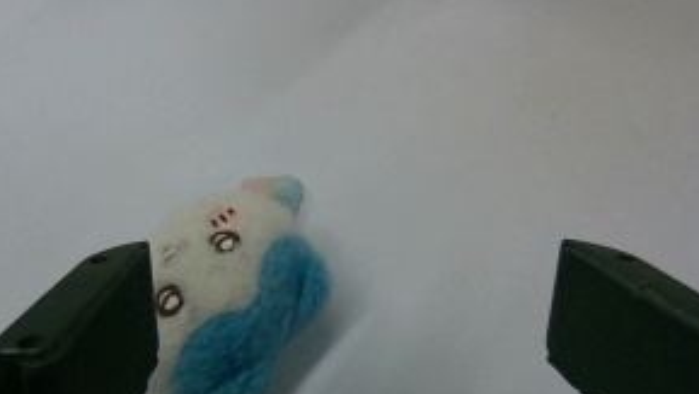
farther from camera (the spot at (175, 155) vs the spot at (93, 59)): the spot at (93, 59)
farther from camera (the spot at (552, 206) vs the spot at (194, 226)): the spot at (552, 206)
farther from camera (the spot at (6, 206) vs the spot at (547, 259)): the spot at (6, 206)
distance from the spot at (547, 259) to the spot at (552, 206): 2.2 cm
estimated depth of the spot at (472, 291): 16.3 cm
